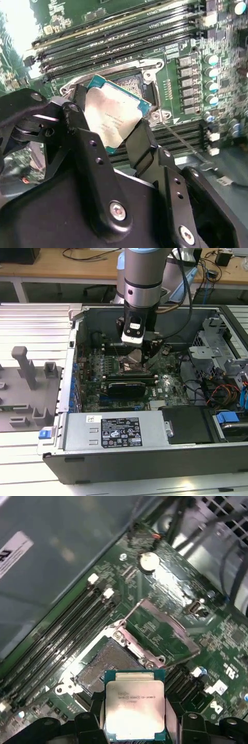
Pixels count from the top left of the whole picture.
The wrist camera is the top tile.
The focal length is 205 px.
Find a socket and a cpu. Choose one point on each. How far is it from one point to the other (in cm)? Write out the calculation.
Socket: pixel (138, 85), depth ~ 19.8 cm
Cpu: pixel (112, 116), depth ~ 14.5 cm
Gap across the image ~ 4.3 cm
Depth gap = 19.8 - 14.5 = 5.3 cm
Straight-line distance = sqrt(gap across the image**2 + depth gap**2) = sqrt(4.3**2 + 5.3**2) = 6.8 cm
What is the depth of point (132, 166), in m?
0.132
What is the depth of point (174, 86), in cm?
20.1
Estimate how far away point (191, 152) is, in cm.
24.1
